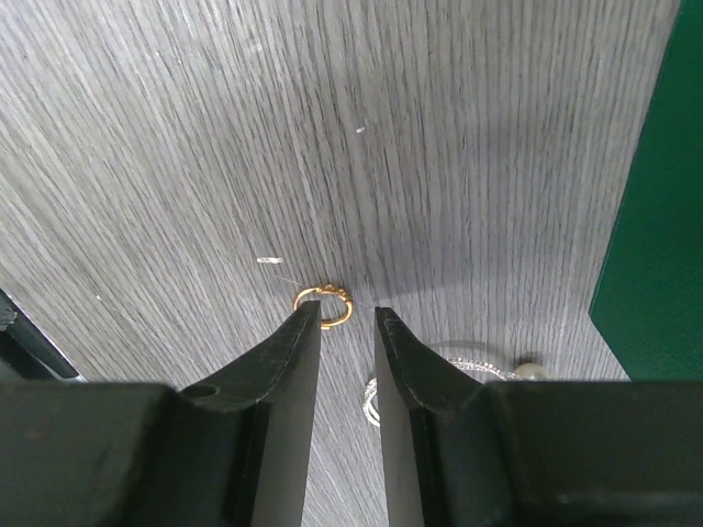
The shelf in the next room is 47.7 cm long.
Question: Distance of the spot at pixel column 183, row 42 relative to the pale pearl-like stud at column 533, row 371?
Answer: Roughly 176mm

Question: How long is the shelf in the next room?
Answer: The shelf in the next room is 47.7 cm long.

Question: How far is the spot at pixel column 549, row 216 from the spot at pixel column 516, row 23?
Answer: Roughly 62mm

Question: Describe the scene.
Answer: A dark two-fingered gripper is seen from above a grey wood-grain surface. A small gold-coloured ring lies near its fingertips, with a silvery, sparkly piece and a pale round bead partly hidden behind the right finger. A flat green object sits at the right edge, and something black shows at the left edge.

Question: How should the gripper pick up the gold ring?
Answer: Close the fingertips gently on opposite sides of the band so it isn't bent.

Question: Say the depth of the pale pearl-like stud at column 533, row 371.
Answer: Roughly 185mm

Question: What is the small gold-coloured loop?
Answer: A ring, likely jewellery

